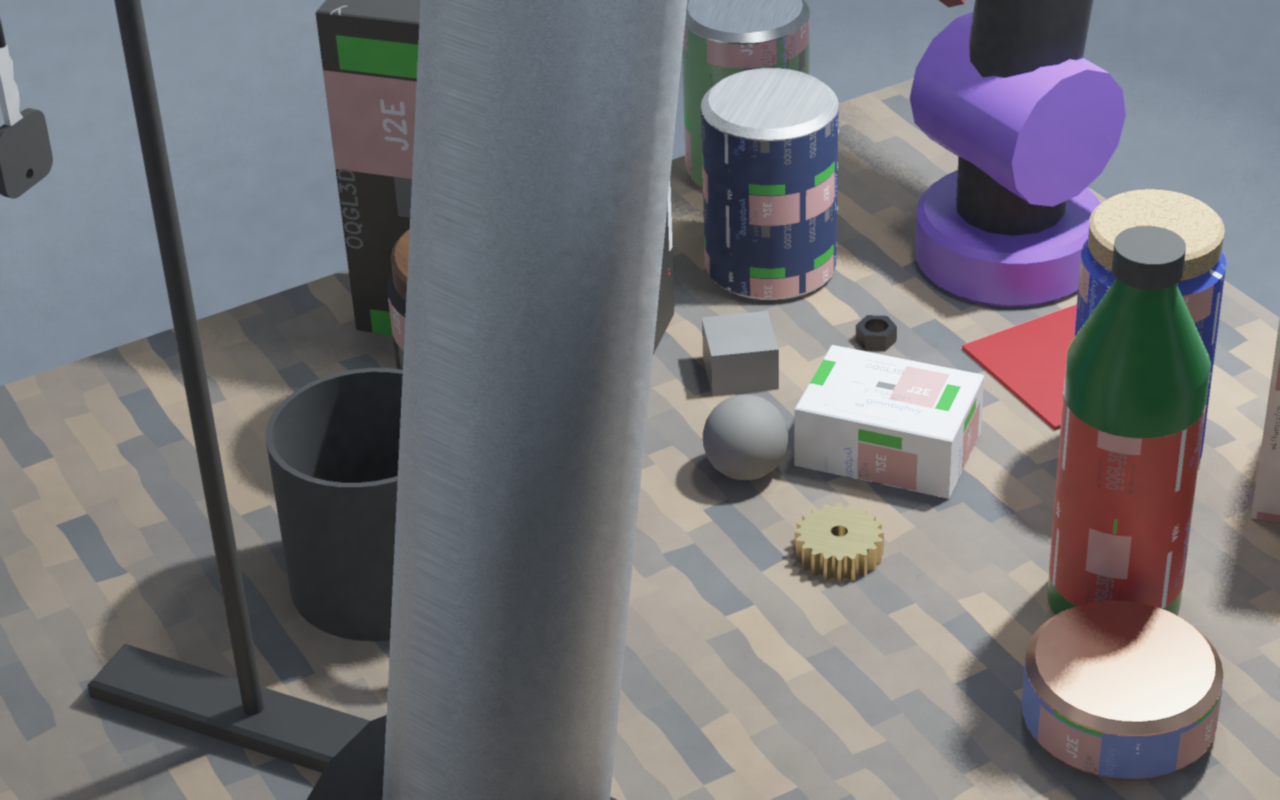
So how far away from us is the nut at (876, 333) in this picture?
131.2 centimeters.
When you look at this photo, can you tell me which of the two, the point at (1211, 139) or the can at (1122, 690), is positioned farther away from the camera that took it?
The point at (1211, 139).
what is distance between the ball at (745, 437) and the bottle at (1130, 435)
21.7 centimeters.
